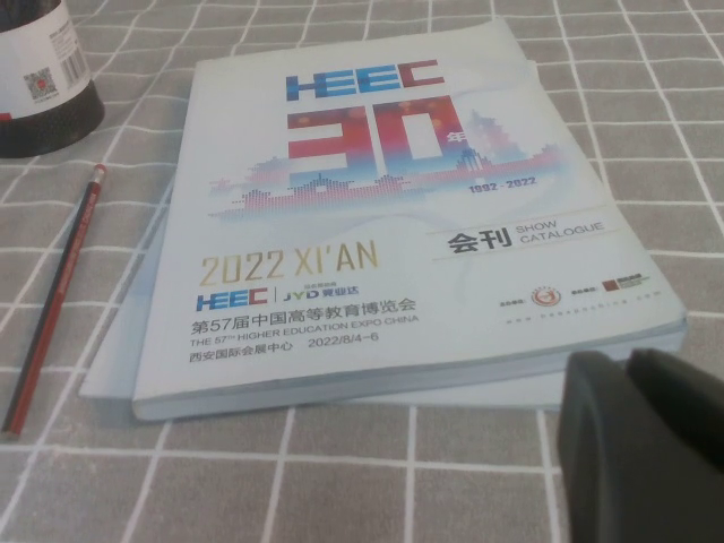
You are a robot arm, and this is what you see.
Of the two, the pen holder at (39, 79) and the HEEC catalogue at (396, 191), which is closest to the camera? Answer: The HEEC catalogue
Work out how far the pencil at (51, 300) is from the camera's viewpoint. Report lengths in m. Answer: 0.320 meters
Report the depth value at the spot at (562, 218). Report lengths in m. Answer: 0.311 meters
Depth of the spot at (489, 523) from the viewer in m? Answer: 0.228 meters
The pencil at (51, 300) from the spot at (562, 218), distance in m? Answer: 0.238 meters
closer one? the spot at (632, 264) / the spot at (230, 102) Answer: The spot at (632, 264)
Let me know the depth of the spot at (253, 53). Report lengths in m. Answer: 0.508 meters
